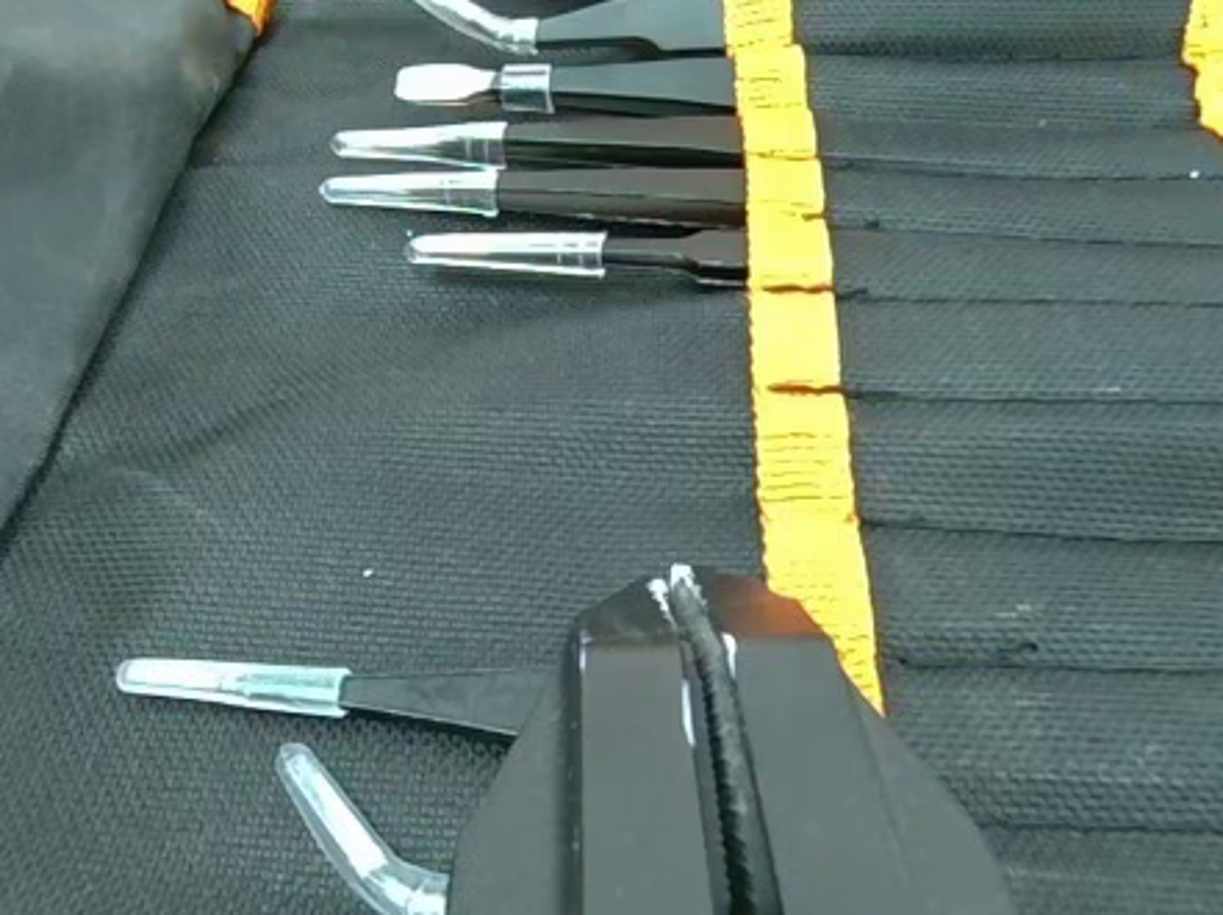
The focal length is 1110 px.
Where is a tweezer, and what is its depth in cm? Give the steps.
Position in the image: (583, 195)
Endpoints: (325, 198), (744, 198)
Apparent span = 744 - 325 = 419 px
Actual span: about 5.8 cm
Distance from the camera = focal length * actual span / apparent span = 1110 * 5.8 / 419 = 15.4 cm
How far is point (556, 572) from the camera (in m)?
0.12
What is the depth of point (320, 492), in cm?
12.2
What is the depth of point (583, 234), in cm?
14.3
